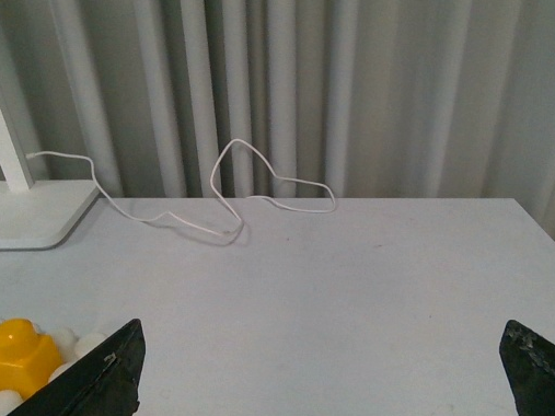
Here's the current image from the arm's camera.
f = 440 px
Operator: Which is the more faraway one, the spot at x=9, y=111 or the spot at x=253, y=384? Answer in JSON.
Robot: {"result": "spot at x=9, y=111"}
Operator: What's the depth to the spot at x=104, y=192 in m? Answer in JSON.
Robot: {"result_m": 0.602}
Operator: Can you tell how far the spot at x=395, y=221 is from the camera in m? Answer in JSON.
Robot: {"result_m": 0.544}
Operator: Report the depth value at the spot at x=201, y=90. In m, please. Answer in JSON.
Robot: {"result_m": 0.559}
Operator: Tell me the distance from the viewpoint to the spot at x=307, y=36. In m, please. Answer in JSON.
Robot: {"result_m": 0.550}
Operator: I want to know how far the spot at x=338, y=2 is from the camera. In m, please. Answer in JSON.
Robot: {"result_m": 0.518}
